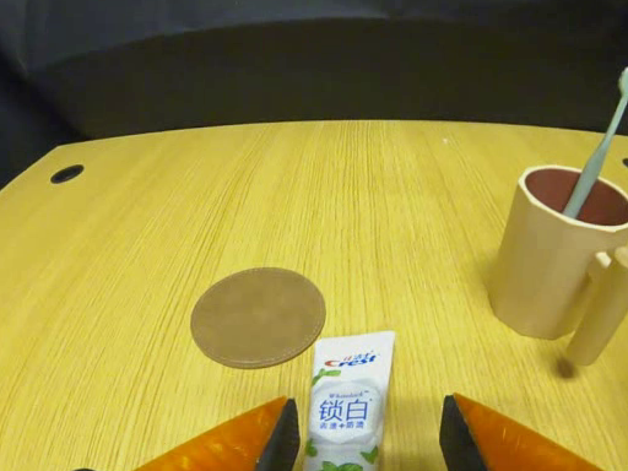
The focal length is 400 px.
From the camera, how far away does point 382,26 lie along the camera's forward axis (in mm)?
467

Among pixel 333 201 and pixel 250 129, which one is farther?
pixel 250 129

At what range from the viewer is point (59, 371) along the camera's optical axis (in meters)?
0.238

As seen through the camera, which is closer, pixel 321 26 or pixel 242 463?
pixel 242 463

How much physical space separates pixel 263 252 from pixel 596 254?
252 mm

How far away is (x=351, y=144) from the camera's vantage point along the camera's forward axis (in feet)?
1.661

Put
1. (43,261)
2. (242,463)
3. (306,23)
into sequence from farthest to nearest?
(306,23) > (43,261) > (242,463)

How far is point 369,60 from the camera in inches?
19.90

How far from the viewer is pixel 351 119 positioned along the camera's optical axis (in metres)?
0.569

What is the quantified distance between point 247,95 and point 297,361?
0.467 metres

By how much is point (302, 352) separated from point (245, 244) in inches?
5.29

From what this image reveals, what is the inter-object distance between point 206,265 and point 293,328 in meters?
0.106

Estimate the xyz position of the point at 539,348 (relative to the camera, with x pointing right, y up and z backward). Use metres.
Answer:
(0.149, -0.087, -0.222)

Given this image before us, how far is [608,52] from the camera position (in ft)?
1.376

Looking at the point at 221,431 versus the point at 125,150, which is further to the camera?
the point at 125,150

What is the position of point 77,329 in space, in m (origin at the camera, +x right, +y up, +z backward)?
(-0.195, -0.081, -0.270)

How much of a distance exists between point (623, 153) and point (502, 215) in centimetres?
34.7

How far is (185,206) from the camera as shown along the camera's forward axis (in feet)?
1.319

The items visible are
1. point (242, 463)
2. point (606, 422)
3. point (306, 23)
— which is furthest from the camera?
point (306, 23)

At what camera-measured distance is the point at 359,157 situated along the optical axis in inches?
18.56

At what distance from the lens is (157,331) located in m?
0.263

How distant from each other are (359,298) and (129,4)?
22.44 inches

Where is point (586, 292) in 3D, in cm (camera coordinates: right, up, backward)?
(16.3, -3.8, -19.2)
